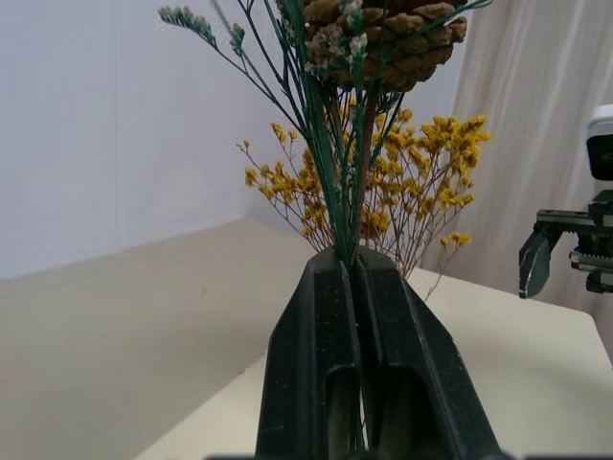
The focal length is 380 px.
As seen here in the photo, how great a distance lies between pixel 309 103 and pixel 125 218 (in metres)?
0.67

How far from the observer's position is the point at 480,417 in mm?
57

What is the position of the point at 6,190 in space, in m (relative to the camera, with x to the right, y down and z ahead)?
(-0.405, -0.057, 0.501)

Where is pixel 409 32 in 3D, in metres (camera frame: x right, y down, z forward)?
(0.023, -0.045, 0.084)

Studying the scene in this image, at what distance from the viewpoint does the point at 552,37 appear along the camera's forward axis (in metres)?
0.99

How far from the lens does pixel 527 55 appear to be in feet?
3.36

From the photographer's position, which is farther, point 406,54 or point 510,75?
point 510,75

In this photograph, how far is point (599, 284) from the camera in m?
0.24

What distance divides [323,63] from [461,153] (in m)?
0.20

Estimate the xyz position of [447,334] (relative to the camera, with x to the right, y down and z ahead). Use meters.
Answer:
(0.025, 0.018, 0.067)

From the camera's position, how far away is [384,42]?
0.09m

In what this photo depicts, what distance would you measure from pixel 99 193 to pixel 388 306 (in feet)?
2.18

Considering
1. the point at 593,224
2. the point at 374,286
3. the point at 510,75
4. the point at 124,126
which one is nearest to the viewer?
the point at 374,286

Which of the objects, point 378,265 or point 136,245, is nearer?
point 378,265

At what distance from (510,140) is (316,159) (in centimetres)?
118.3

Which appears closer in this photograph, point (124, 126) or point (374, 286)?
point (374, 286)

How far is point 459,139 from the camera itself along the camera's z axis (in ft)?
0.85

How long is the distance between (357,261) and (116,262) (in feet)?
2.19

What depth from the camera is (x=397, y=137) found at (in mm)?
281

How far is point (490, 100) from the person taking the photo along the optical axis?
3.598 ft

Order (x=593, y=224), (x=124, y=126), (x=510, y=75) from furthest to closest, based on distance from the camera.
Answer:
(x=510, y=75) → (x=124, y=126) → (x=593, y=224)

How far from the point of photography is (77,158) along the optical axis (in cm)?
57.2

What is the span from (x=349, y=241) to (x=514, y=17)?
1.23 meters
